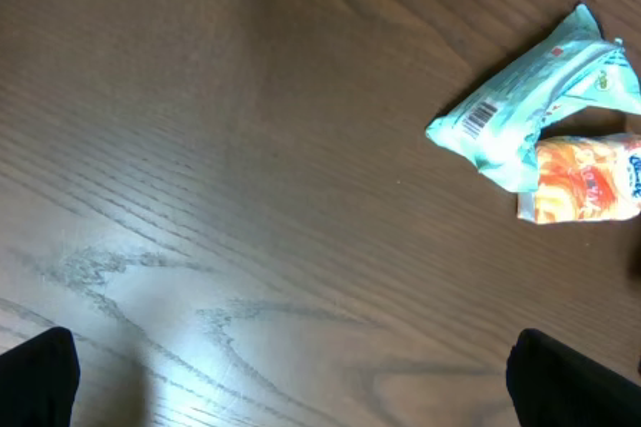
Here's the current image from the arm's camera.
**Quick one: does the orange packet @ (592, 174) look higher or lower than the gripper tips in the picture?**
Higher.

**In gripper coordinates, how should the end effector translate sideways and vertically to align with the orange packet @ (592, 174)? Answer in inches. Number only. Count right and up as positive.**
(7.4, -1.8)

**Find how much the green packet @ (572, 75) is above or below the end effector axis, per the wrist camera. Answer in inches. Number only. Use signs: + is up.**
0.6

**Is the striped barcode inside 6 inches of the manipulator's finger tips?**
No.

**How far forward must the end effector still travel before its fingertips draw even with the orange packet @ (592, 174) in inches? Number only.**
7.7

